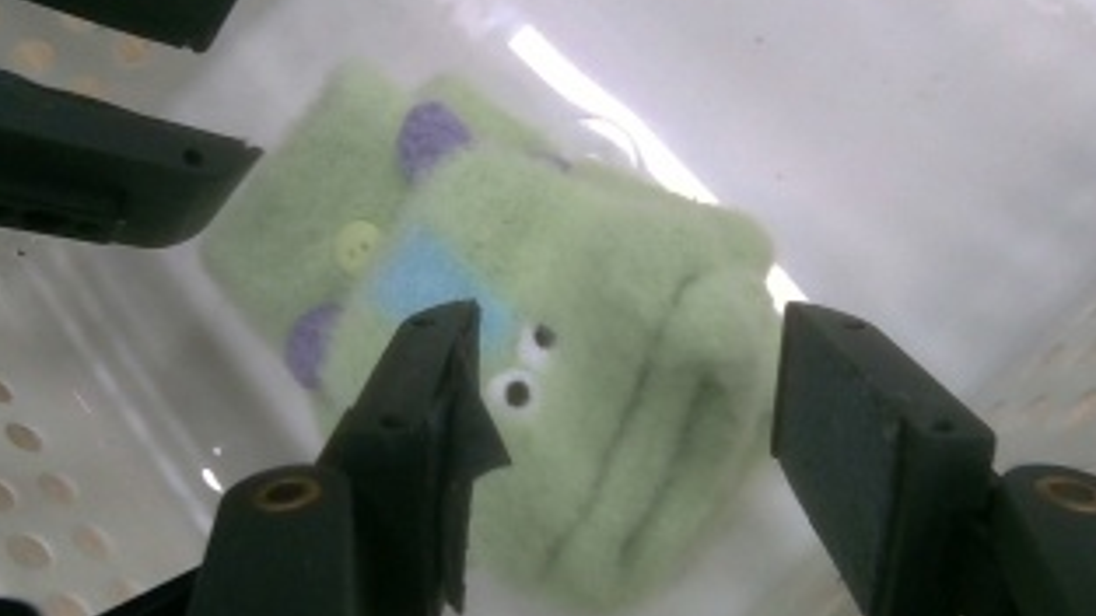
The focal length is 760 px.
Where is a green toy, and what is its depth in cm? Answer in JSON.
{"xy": [418, 208], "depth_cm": 14.1}
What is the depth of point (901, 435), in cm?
7.1
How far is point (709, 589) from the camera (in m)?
0.162
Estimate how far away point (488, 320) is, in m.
0.139
